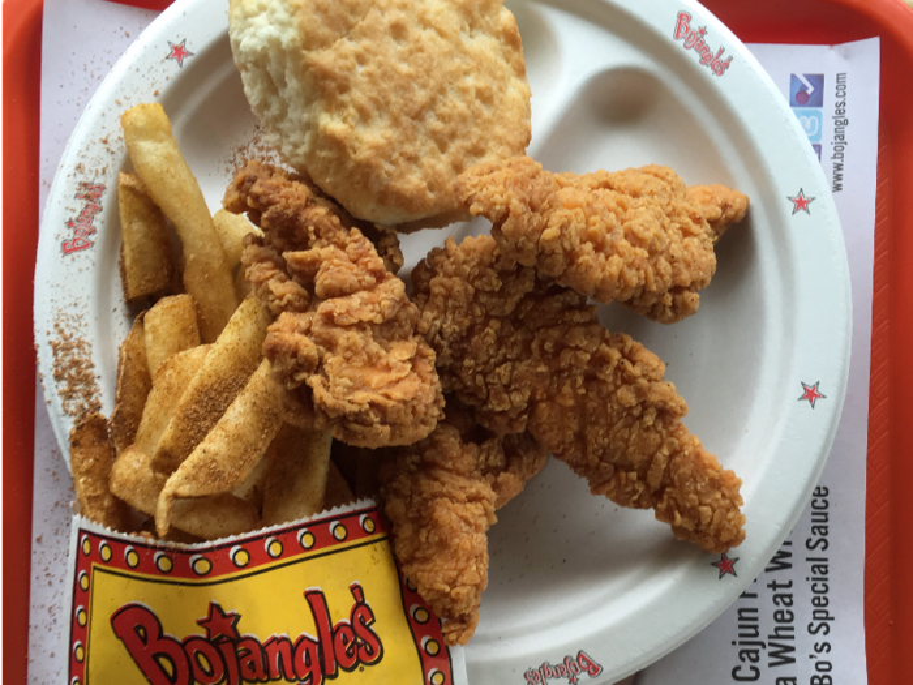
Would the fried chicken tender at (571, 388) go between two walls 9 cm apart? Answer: Yes
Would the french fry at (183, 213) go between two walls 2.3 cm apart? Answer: Yes
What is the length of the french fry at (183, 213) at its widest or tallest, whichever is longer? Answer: 6.9 cm
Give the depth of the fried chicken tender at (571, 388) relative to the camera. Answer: 24.1 cm
